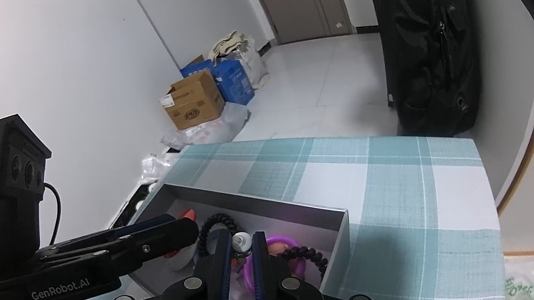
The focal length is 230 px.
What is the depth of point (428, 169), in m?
0.174
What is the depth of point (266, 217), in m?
0.179
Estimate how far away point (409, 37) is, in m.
0.225
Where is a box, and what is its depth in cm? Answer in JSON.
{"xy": [194, 100], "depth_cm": 108.1}
